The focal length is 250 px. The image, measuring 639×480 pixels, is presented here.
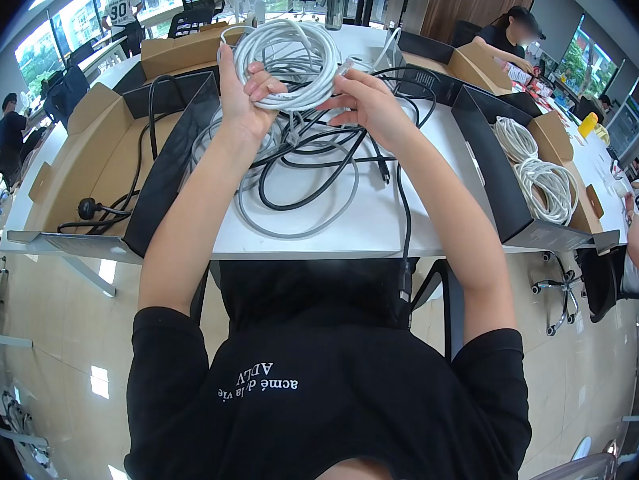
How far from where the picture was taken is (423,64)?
0.57 m

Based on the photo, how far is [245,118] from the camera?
22.9 cm

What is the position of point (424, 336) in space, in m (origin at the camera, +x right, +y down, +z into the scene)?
(0.470, 0.427, 0.963)

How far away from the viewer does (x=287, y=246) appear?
0.931 ft

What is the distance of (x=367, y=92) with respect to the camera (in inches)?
8.85

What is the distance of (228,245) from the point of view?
0.908ft

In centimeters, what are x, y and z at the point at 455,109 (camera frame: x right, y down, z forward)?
(31.0, -30.4, 44.3)

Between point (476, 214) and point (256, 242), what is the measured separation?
0.26 metres

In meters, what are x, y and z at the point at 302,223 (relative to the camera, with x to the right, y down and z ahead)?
(-0.021, -0.020, 0.297)

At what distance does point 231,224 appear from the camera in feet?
0.95

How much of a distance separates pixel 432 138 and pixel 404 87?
0.512 feet

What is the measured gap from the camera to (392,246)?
293 millimetres

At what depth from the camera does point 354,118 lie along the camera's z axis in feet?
0.95

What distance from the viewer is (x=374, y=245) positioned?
29.3cm

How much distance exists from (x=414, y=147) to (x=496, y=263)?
0.17m
